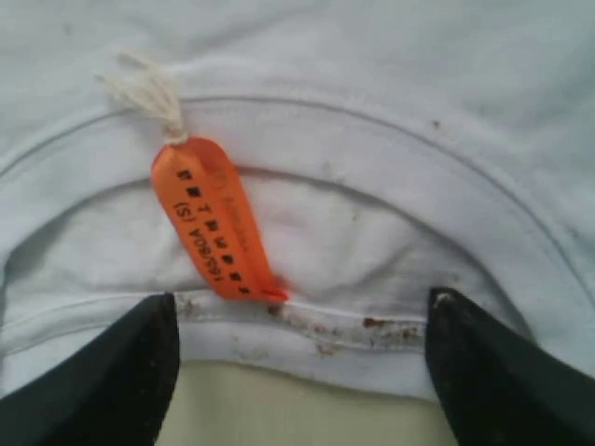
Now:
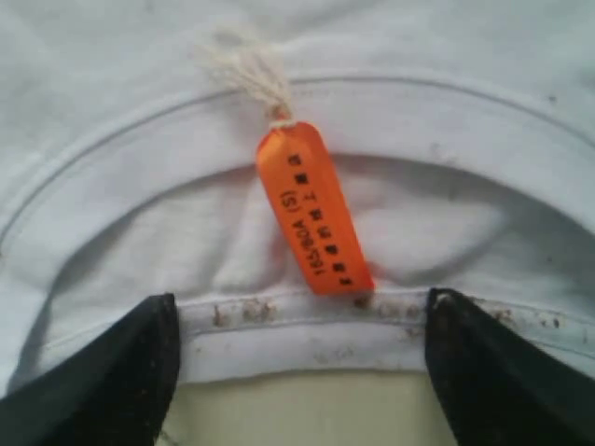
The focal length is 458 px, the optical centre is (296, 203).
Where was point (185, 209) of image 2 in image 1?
[109, 212]
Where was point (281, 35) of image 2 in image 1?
[180, 55]
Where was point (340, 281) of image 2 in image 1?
[240, 289]
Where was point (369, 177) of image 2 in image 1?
[271, 191]
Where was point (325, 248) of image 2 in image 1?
[222, 257]
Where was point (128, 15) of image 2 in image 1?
[45, 36]
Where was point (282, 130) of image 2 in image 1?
[171, 147]
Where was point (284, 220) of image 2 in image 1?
[181, 229]
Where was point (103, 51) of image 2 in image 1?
[28, 69]
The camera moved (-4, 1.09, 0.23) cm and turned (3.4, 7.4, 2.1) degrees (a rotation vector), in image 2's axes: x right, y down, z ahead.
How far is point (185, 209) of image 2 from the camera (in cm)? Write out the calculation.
Match in image 1: (109, 212)
Lens distortion: small
With the camera's turn undone = (109, 212) rotated by (-3.4, -7.4, -2.1) degrees = (36, 249)
Shift in x = 36 - 185 = -149 px
Pixels from centre = 36 - 296 = -260 px
Depth = (focal length * move right - pixels from centre * move ahead) / shift = (458 * (-4) - (-260) * 0.23) / (-149) = (-1832 - (-59.8)) / (-149) = -1772.2 / (-149) = 11.9 cm
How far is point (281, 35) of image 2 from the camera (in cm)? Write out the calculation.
Match in image 1: (180, 55)
Lens distortion: small
With the camera's turn undone = (180, 55) rotated by (-3.4, -7.4, -2.1) degrees = (112, 84)
Shift in x = 112 - 281 = -169 px
Pixels from centre = 112 - 296 = -184 px
Depth = (focal length * move right - pixels from centre * move ahead) / shift = (458 * (-4) - (-184) * 0.23) / (-169) = (-1832 - (-42.32)) / (-169) = -1789.68 / (-169) = 10.6 cm
